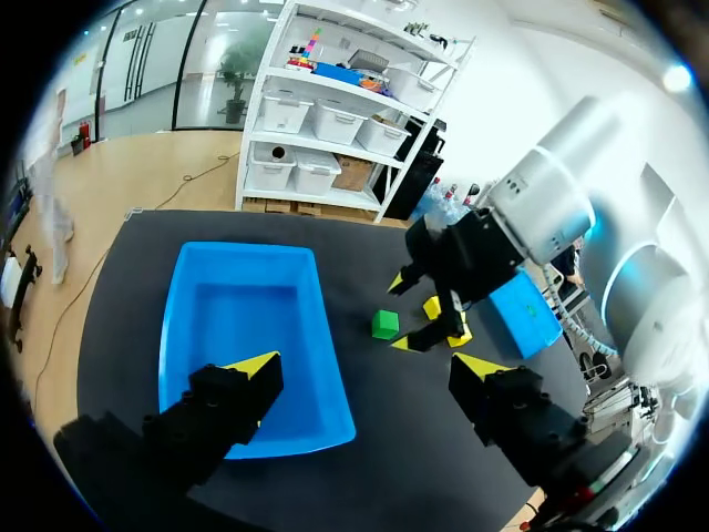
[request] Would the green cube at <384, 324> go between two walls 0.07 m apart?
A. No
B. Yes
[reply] B
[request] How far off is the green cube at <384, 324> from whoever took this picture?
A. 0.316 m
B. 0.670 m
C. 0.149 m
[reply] A
